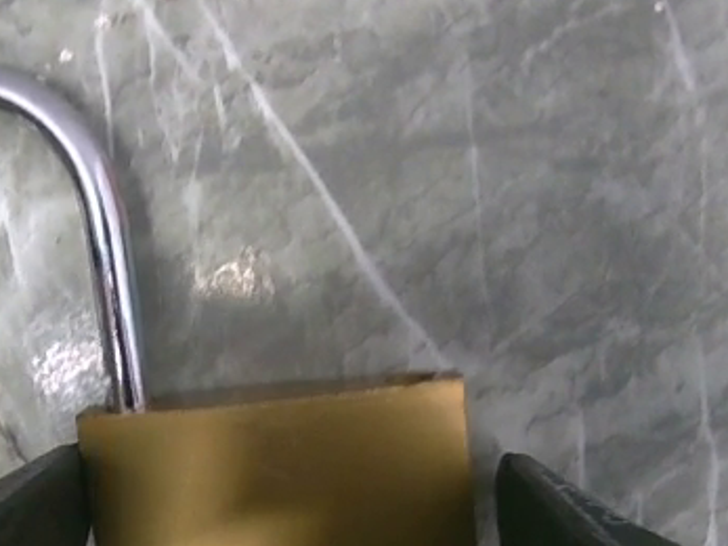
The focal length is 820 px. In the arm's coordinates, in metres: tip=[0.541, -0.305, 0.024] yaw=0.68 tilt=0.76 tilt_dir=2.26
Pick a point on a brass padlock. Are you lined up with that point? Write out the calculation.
Brass padlock: pixel (284, 530)
Going straight down, the gripper lands at: (294, 466)
Error right in the picture ≈ -0.001 m
Error up in the picture ≈ -0.009 m
Picture right, in the arm's axes = (cos(yaw), sin(yaw)) = (cos(0.68), sin(0.68)) = (0.778, 0.629)
Picture up, in the arm's axes = (-sin(yaw), cos(yaw)) = (-0.629, 0.778)
Move = error right × picture right + error up × picture up = -0.001 × (0.778, 0.629) + (-0.009) × (-0.629, 0.778) = (0.005, -0.008) m
New position = tip + move = (0.541, -0.305) + (0.005, -0.008) = (0.546, -0.313) m
Length of the move = √(0.005² + (-0.008)²) = 0.009 m
Lined up (within 0.02 m)? 0.009 < 0.02, so yes
